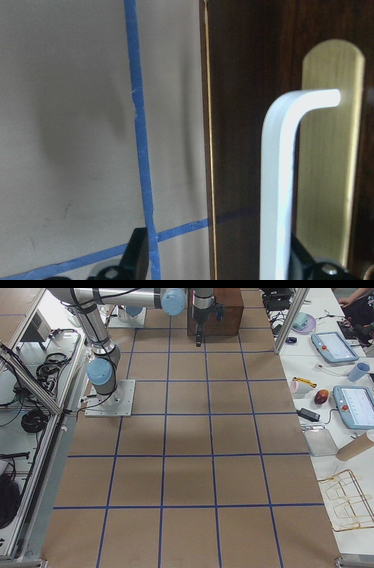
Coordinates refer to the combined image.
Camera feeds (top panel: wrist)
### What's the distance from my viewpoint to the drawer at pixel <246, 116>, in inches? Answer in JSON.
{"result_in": 7.8}

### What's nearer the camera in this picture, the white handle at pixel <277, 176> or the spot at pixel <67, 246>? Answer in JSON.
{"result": "white handle at pixel <277, 176>"}

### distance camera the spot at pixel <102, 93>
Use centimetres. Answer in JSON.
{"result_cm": 22.8}

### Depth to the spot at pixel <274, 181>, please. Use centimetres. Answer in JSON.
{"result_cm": 12.5}

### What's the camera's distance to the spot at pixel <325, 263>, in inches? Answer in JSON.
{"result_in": 4.3}

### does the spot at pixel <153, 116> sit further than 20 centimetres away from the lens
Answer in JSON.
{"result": true}

